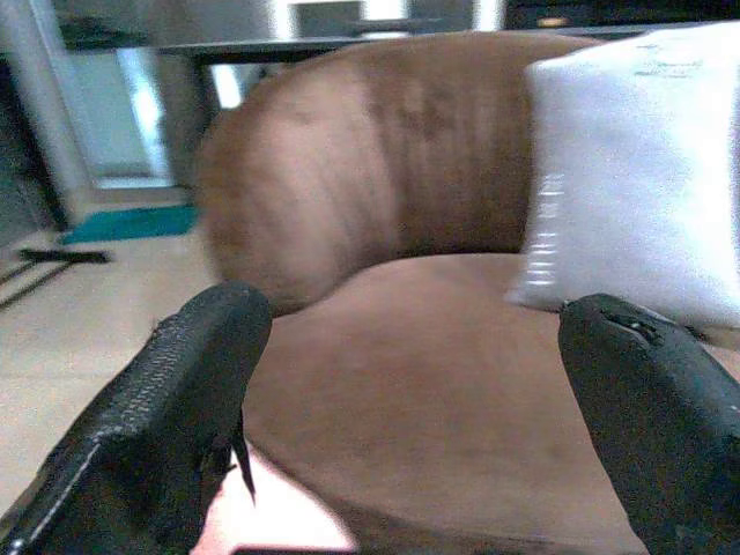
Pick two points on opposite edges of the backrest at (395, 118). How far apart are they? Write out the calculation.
Real span: about 38.0 cm
Endpoints: (375, 43), (433, 253)
Apparent span = sqrt((433 - 375)^2 + (253 - 43)^2) = 218 px
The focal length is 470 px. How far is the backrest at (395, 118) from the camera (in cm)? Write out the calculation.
Depth = focal length * real span / apparent span = 470 * 38.0 / 218 = 81.9 cm
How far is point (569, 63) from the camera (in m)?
0.685
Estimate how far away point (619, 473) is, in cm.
7.7
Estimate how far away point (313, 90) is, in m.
0.736
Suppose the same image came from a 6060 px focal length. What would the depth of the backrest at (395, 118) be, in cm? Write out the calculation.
Depth = focal length * real span / apparent span = 6060 * 38.0 / 218 = 1056.3 cm
